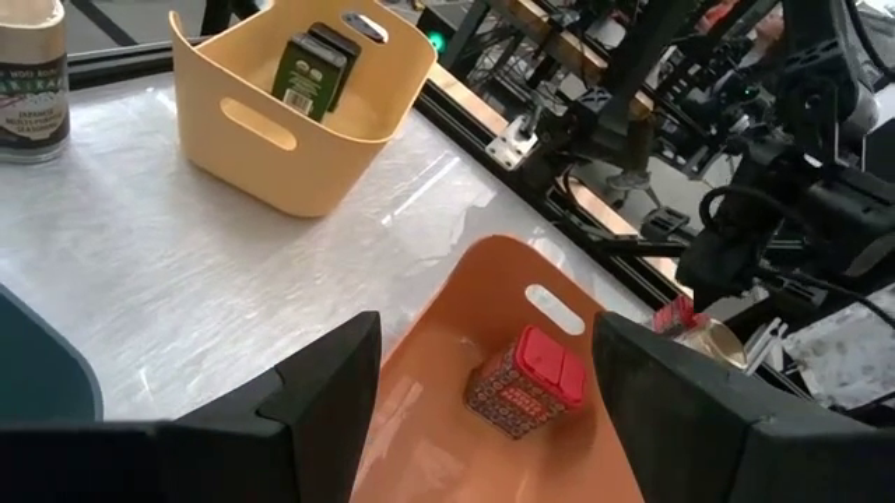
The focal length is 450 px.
(1) If the end effector travels 30 cm straight along where it's pointed, does it stop short of the red tin at (525, 380)? True or false?
Solution: False
(2) Check: the red tin at (525, 380) lies to the left of the end effector? True or false?
Solution: False
